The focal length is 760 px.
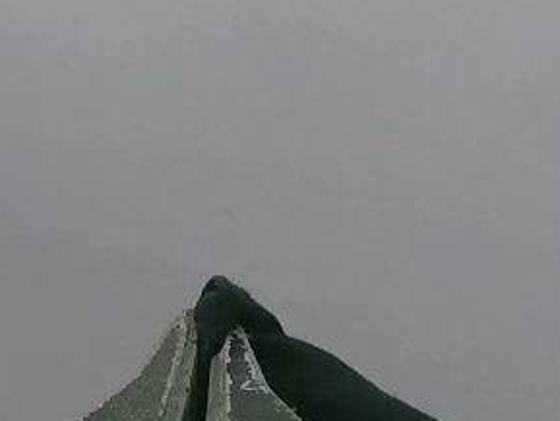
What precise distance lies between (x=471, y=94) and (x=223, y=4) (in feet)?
0.743

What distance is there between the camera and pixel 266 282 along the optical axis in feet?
2.031

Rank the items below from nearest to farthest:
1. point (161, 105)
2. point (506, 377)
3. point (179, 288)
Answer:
point (161, 105), point (179, 288), point (506, 377)

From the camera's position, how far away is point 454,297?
0.694m

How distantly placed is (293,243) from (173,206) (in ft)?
0.350

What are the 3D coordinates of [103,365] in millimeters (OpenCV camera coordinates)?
(-139, 122, 584)

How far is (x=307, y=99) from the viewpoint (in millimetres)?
594

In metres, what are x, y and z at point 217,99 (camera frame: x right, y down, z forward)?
(-0.047, -0.082, 0.568)

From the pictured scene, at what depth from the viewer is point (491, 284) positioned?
0.706 meters

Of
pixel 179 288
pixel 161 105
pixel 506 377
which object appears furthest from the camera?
pixel 506 377

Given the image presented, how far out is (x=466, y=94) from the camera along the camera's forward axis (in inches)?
25.37

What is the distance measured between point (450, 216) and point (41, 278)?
13.72 inches

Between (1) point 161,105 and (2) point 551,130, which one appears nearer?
(1) point 161,105

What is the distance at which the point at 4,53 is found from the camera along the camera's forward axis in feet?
1.664

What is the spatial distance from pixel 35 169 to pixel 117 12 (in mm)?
124

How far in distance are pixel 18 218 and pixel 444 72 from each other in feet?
1.166

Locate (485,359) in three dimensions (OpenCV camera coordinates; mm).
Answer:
(196, 143, 728)

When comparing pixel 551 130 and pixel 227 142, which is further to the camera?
pixel 551 130

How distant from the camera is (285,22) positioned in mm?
572

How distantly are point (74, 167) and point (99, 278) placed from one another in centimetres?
8.7

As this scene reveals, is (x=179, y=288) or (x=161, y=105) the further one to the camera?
(x=179, y=288)

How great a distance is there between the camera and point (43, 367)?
1.860 feet

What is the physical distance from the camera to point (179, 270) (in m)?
0.589
